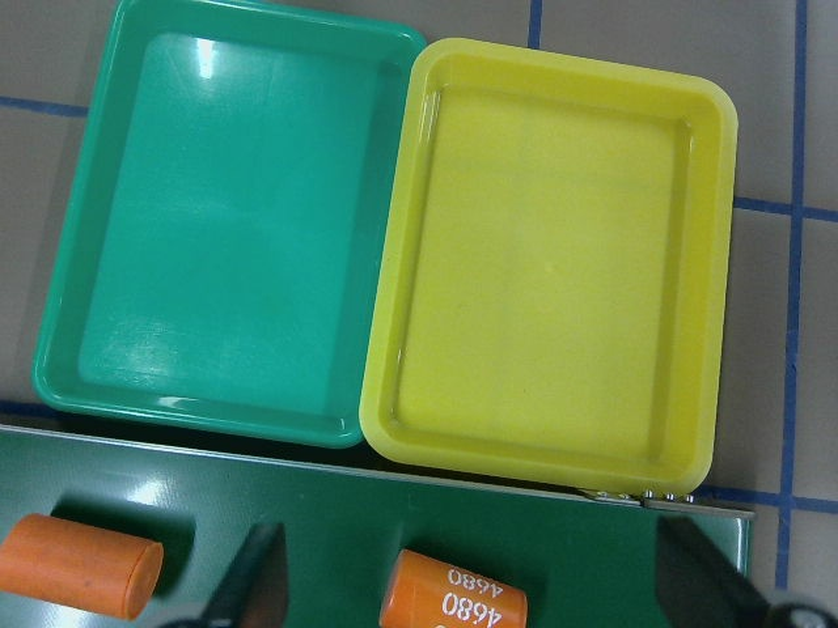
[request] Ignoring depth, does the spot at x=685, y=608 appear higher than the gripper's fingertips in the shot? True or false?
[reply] False
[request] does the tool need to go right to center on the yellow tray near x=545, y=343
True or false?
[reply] True
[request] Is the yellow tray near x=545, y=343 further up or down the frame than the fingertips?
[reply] Up
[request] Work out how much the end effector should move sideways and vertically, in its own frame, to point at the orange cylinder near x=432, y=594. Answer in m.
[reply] Left: 0.006 meters, down: 0.134 meters
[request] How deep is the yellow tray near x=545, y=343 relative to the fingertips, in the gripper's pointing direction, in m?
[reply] 0.320 meters
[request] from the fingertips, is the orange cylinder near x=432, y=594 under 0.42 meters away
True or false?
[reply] True
